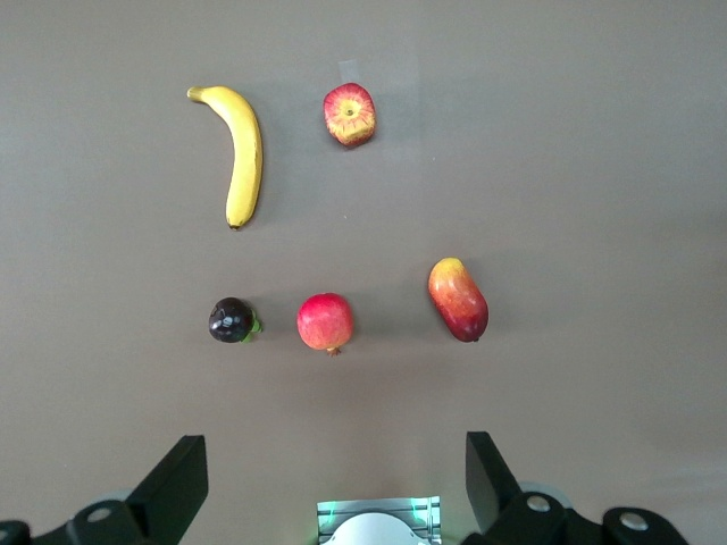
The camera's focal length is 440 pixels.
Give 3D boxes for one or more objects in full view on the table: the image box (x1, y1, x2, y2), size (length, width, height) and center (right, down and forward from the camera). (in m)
- yellow banana: [187, 86, 262, 229]; [0.189, 0.078, 0.031]; [-0.168, -0.161, 0.588] m
- red apple: [298, 293, 353, 357]; [0.078, 0.068, 0.064]; [-0.051, 0.065, 0.609] m

